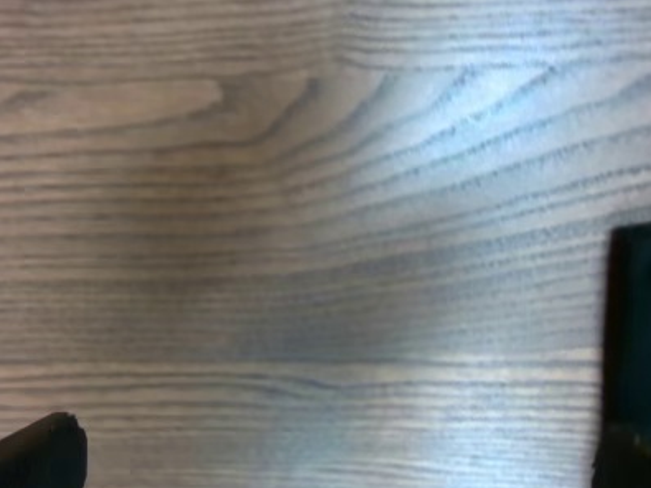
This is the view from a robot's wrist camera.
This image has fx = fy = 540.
**Where along the depth axis is the point at x=43, y=23, counting from the camera?**
Roughly 22.1 cm.

**How far away does the point at x=424, y=172 sit from the point where this was shot?**
Maybe 22.1 cm.

**What's the z-distance of the point at x=574, y=197 from the camera?**
Roughly 21.8 cm.

**i need the depth for the point at x=330, y=12**
The depth is 21.1 cm.

**What is the Euclidean distance between the point at x=330, y=12 and the point at x=424, y=172?**
The distance is about 7.3 cm.

**How far off is the point at x=71, y=187 from whoever took this picture?**
Roughly 23.3 cm.

**Is the point at x=79, y=173 less than 13 cm out from the lens? Reply YES or NO.**
NO

**What's the distance from my viewpoint to the point at x=272, y=253?**
The depth is 23.2 cm.

